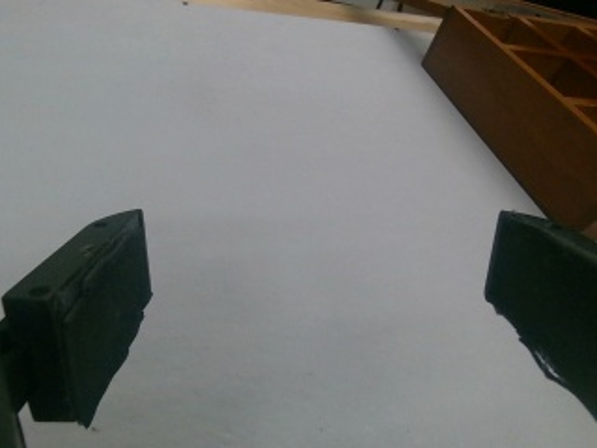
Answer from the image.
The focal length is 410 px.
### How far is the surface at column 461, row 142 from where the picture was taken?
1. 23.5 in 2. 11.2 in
2.

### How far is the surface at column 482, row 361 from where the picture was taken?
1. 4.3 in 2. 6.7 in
2.

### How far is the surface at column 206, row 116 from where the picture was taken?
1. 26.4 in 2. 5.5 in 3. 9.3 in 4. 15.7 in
3.

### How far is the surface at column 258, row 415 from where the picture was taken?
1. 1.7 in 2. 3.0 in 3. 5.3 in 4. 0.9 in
3.

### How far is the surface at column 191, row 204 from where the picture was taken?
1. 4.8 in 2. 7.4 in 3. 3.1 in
2.

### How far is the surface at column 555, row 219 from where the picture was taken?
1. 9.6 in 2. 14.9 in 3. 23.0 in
1.

